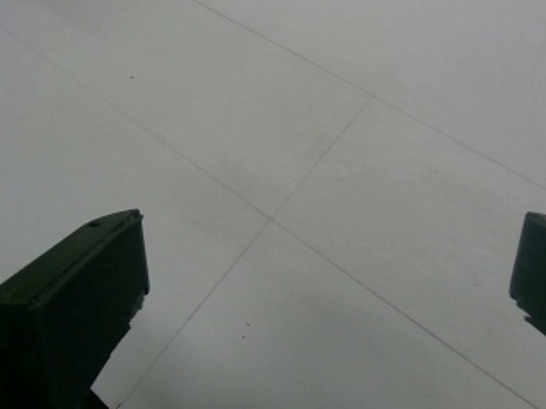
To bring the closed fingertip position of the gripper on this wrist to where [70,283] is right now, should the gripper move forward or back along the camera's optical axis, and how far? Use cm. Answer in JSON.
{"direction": "back", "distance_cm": 4.6}

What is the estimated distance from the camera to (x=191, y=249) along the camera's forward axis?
0.187m

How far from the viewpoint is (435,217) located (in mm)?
179

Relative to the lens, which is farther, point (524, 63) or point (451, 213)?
point (524, 63)

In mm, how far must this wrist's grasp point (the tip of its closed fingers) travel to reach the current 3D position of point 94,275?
63

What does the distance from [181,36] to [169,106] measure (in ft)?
0.179

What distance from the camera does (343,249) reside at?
17.8 centimetres

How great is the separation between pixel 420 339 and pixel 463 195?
75mm

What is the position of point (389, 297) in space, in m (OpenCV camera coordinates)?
(0.054, 0.043, 0.167)

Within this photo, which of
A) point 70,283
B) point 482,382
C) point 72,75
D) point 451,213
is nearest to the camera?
point 70,283

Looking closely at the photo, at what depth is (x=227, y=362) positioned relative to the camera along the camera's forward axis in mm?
165

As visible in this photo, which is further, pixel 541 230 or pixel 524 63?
pixel 524 63

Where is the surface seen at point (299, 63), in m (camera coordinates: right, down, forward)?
(0.016, -0.085, 0.223)

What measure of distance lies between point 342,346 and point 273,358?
3.1 cm

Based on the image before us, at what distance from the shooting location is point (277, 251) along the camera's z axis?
182 millimetres

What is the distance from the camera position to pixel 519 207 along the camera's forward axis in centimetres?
17.6

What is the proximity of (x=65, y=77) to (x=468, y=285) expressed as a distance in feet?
0.851

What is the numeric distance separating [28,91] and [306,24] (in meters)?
0.178

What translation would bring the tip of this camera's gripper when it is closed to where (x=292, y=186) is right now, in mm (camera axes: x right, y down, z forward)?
(-4, -16, 82)

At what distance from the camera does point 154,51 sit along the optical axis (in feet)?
0.783

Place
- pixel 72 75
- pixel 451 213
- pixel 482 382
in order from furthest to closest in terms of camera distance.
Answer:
pixel 72 75, pixel 451 213, pixel 482 382

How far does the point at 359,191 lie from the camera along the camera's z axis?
0.618 ft

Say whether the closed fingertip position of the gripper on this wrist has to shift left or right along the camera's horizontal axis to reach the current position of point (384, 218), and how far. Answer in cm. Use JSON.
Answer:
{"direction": "right", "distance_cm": 4.1}

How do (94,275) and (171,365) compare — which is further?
(171,365)

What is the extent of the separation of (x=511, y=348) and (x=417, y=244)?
0.192ft

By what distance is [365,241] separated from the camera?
0.178m

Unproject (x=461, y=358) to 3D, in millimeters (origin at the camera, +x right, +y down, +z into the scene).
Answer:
(81, 67, 155)
